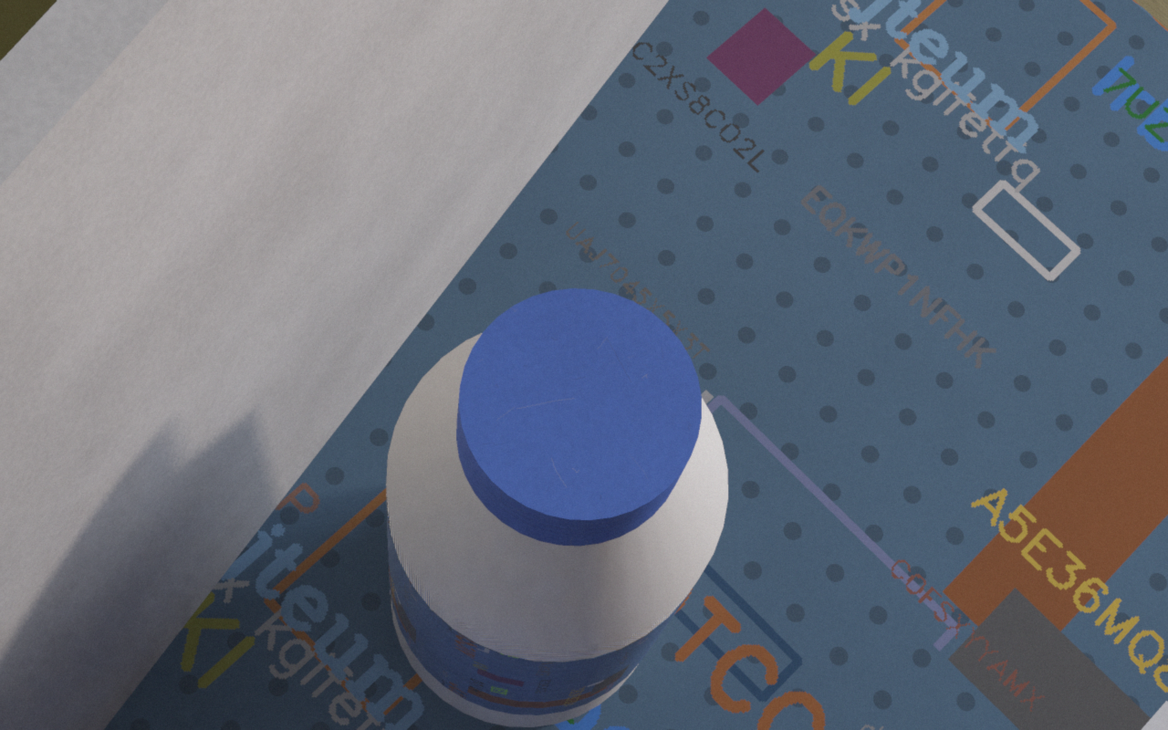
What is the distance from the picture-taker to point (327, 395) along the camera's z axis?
30.4 cm

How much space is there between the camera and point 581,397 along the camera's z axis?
0.216 m

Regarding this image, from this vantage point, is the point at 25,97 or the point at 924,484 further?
the point at 924,484

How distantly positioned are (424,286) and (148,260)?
128 mm

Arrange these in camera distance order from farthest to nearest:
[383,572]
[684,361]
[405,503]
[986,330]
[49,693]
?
[986,330], [383,572], [49,693], [405,503], [684,361]

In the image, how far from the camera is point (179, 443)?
0.803ft

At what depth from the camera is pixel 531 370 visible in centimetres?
21.6

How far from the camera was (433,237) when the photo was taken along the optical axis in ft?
1.000

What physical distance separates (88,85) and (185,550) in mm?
137

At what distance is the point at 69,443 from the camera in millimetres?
206

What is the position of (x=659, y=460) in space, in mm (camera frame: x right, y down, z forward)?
(9, 12, 214)

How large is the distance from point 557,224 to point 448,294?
0.085 ft

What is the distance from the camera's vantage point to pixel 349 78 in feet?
0.714

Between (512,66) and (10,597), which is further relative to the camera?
(512,66)

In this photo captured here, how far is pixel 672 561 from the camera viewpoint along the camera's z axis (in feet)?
0.777

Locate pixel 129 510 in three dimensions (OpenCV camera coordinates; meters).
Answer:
(-0.063, 0.020, 0.242)

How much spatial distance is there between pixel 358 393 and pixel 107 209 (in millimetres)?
149
